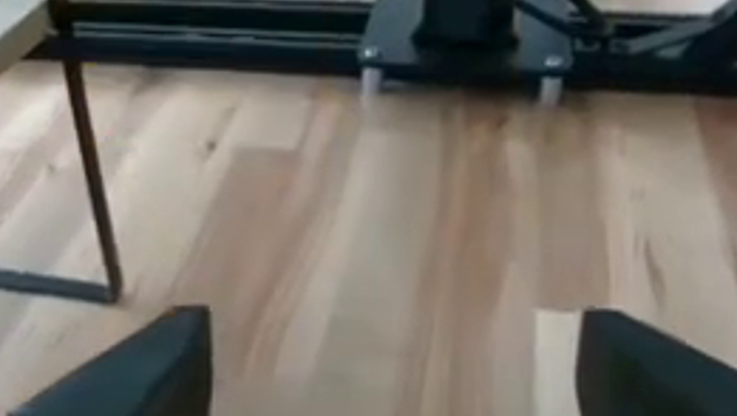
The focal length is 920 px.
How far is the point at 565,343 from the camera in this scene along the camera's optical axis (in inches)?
15.26

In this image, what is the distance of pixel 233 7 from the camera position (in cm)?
63.2

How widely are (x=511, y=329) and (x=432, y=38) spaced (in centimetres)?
23.5

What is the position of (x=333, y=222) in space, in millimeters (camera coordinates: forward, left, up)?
(460, 18, -7)

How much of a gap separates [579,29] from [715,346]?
24.3 centimetres

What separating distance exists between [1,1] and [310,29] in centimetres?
31.6

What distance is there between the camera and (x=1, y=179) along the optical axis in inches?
19.55

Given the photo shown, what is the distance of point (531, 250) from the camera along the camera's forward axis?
438 mm

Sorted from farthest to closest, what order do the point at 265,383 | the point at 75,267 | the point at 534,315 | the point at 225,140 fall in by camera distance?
the point at 225,140, the point at 75,267, the point at 534,315, the point at 265,383

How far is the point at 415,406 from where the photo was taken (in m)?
0.36

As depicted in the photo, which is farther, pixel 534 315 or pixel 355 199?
pixel 355 199

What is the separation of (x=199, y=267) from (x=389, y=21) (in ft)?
0.78

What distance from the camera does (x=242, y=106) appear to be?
55.8 centimetres

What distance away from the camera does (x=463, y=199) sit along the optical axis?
1.556 feet

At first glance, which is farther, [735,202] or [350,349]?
[735,202]

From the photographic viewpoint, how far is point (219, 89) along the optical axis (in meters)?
0.58

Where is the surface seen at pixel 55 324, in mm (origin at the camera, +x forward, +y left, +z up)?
(401, 139, -51)

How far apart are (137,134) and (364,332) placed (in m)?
0.22

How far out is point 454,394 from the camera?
1.200ft

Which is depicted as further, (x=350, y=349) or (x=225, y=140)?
(x=225, y=140)

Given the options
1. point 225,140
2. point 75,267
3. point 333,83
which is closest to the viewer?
point 75,267

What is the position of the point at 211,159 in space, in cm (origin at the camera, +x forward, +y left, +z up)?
(51.0, 8.8, 2.7)

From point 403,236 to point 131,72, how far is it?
25.3cm
